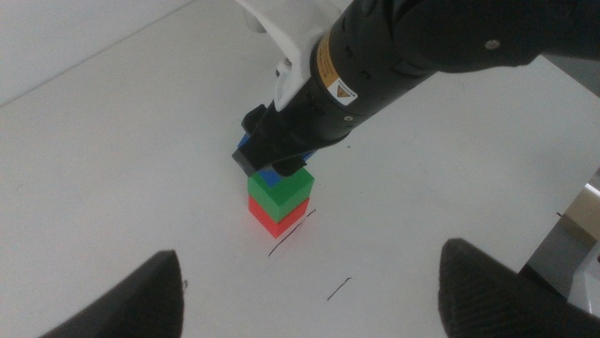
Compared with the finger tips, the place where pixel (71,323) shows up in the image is lower.
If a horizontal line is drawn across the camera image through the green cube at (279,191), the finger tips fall below it.
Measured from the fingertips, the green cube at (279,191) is 28.9 cm away.
